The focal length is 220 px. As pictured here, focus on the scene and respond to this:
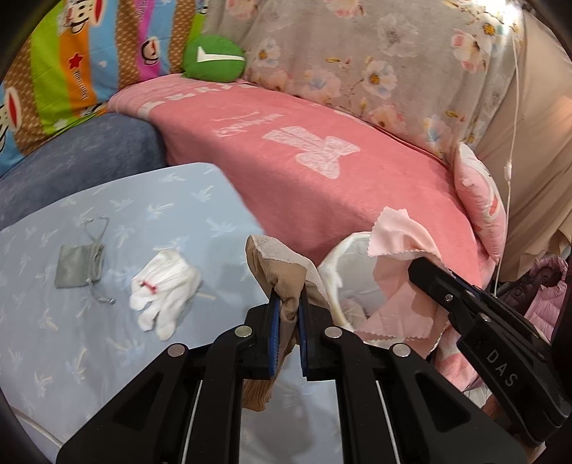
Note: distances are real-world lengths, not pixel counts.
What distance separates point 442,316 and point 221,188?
0.40 m

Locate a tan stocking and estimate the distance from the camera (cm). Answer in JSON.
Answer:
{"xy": [282, 271], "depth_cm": 10.7}

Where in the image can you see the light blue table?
(72, 357)

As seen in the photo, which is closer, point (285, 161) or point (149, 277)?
point (149, 277)

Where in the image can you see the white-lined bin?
[340,268]

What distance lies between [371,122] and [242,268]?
0.92 m

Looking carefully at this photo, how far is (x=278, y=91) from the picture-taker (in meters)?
0.95

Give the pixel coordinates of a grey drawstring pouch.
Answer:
(77, 266)

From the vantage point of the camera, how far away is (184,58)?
0.77m

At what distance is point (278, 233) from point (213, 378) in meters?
0.48

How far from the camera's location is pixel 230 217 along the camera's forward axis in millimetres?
362

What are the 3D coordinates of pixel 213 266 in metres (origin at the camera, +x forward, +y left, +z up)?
(0.290, 0.107, -0.046)

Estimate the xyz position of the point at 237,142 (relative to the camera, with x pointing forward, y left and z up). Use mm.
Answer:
(469, 124, 211)

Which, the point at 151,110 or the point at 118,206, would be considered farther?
the point at 151,110

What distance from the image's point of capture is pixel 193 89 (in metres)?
0.71

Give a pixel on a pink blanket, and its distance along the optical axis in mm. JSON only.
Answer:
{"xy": [321, 160], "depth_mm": 493}

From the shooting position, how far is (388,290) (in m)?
0.13

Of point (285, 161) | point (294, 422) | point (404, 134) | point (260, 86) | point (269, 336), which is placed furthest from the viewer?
point (260, 86)

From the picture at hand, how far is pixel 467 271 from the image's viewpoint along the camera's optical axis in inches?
15.16

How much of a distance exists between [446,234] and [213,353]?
56.2 centimetres

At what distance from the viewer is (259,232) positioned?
0.36m

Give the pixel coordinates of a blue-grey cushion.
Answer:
[78, 157]

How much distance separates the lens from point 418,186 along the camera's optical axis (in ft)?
1.85
